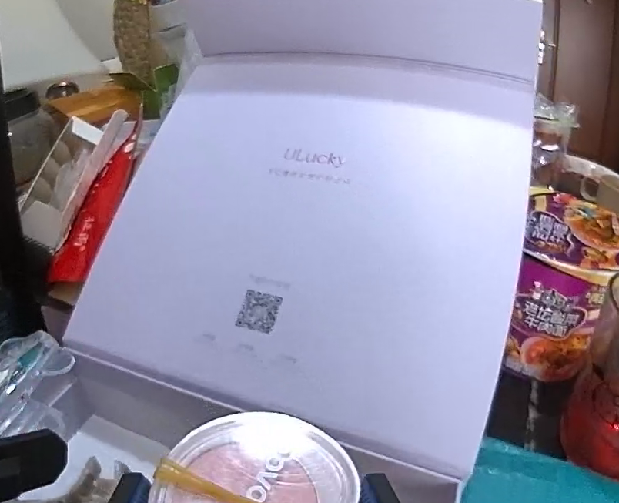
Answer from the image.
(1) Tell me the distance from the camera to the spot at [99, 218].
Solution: roughly 28.0 centimetres
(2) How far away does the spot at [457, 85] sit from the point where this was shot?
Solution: roughly 25.7 centimetres
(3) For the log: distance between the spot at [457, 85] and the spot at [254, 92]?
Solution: roughly 12.2 centimetres
